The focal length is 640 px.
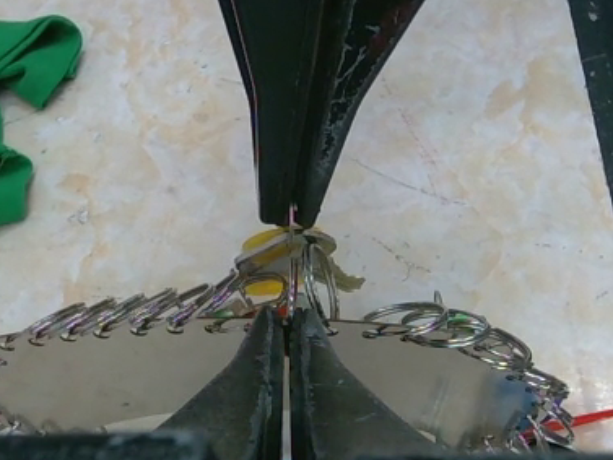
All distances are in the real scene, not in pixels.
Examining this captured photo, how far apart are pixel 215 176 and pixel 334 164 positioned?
0.213 m

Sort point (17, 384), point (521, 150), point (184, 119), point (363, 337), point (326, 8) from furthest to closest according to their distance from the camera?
1. point (184, 119)
2. point (521, 150)
3. point (17, 384)
4. point (363, 337)
5. point (326, 8)

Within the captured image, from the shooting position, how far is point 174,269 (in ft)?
1.020

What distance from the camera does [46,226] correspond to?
34.0cm

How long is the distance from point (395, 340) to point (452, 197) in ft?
0.550

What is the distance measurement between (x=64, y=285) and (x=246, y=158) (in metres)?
0.115

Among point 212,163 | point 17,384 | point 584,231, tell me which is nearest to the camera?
point 17,384

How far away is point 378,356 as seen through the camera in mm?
160

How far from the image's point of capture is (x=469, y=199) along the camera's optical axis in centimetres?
30.7

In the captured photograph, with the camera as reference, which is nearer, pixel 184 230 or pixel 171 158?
pixel 184 230

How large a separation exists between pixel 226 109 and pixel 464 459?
34.8cm

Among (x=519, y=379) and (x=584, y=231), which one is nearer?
(x=519, y=379)

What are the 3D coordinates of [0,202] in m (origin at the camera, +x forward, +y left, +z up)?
(0.335, 0.164, 0.015)

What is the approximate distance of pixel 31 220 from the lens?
13.52 inches

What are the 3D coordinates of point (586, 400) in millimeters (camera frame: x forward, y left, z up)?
(246, -108, -66)

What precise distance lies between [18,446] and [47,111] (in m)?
0.398

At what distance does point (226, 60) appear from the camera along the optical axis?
39.2 cm

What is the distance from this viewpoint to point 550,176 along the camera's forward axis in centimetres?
30.7

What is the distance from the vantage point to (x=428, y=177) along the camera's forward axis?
317 mm

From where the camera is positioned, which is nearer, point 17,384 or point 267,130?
point 267,130

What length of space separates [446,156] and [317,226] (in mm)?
75

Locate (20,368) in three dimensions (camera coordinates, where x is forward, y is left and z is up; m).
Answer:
(0.174, 0.080, -0.039)

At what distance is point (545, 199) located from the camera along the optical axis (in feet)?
0.986
